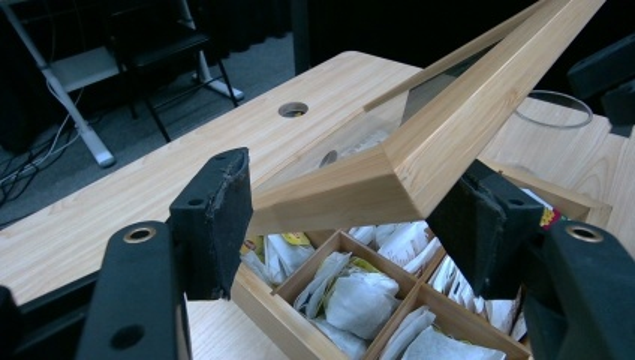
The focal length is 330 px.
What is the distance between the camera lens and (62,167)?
1.591 meters

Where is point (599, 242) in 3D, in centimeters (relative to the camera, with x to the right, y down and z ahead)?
(5.7, 1.2, 6.5)

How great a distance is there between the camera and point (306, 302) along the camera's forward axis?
21.8 cm

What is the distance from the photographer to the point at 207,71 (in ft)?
6.722

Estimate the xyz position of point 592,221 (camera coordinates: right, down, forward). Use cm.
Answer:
(20.5, 3.0, 24.0)

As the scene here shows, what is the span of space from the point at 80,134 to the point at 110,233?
5.455 feet

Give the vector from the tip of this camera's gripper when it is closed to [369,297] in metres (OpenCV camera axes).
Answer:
(0.024, 0.076, 0.105)

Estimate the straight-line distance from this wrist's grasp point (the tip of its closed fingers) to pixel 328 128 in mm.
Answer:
384

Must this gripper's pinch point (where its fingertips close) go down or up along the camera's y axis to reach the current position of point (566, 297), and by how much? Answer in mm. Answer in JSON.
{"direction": "down", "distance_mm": 19}

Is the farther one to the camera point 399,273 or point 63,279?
point 63,279

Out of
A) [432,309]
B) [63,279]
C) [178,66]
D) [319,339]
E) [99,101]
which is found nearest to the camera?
[319,339]

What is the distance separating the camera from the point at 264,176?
418 millimetres

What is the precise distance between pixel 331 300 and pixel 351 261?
32 mm

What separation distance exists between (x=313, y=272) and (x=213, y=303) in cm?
11.7

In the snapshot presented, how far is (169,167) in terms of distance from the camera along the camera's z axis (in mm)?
446

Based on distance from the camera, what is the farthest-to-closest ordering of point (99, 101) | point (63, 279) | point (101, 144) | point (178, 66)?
point (178, 66) > point (99, 101) > point (101, 144) > point (63, 279)

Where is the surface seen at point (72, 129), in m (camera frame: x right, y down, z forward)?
(-1.364, -0.282, 1.794)

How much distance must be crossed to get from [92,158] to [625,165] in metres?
1.953

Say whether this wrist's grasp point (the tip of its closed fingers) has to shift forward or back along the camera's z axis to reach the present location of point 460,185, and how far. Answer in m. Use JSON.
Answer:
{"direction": "back", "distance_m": 0.023}

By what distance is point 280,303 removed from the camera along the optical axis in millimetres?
209

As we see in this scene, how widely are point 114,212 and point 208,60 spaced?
219.1 cm

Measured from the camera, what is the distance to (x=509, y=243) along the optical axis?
2.94 inches

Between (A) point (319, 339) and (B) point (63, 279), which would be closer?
(A) point (319, 339)

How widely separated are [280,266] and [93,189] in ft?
1.046

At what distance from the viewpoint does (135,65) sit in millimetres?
1369

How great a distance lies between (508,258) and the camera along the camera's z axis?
7.6 cm

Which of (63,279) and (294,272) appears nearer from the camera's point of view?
(294,272)
